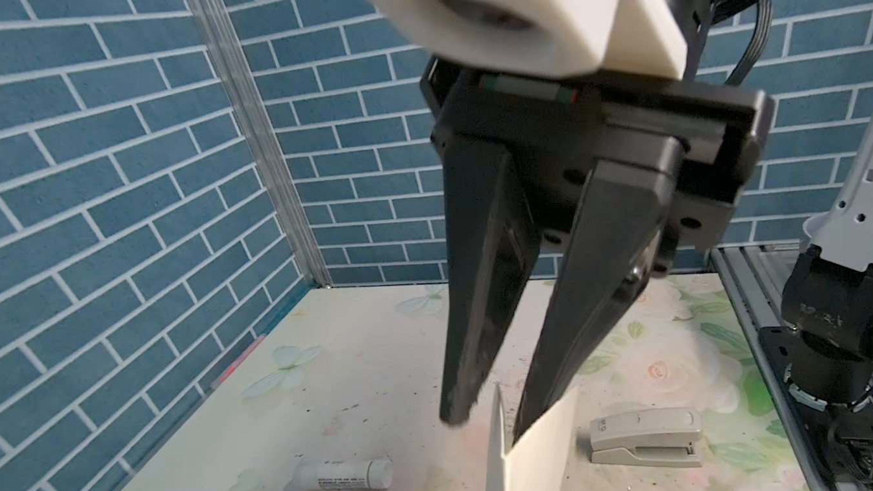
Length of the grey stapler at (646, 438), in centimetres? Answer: It measures roughly 10.4 centimetres.
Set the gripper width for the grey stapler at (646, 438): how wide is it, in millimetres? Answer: Around 52 millimetres, I'd say.
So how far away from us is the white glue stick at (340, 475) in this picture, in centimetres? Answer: Somewhere near 44.1 centimetres.
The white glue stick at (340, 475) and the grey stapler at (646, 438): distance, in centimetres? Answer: Just about 30.4 centimetres.
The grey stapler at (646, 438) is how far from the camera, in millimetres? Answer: The grey stapler at (646, 438) sits about 412 millimetres away.
